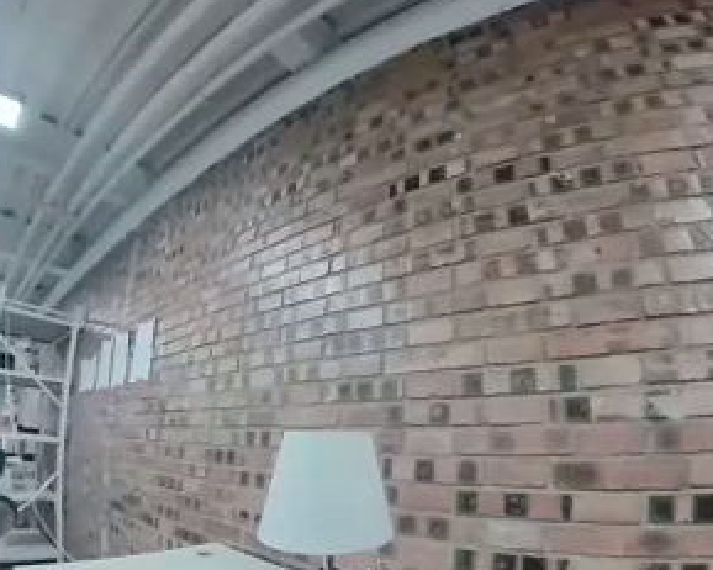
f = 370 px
pixel (53,329) depth value (feet) ... 7.9
lens-to-pixel (196,280) distance (feet) ... 5.0
camera range to pixel (462,285) (feet) ... 2.7
shallower of pixel (159,119) and pixel (331,156) ... pixel (331,156)
pixel (275,275) depth (feet) ... 4.0
3D distance between pixel (462,285) and pixel (53,329) (feet) ... 9.9
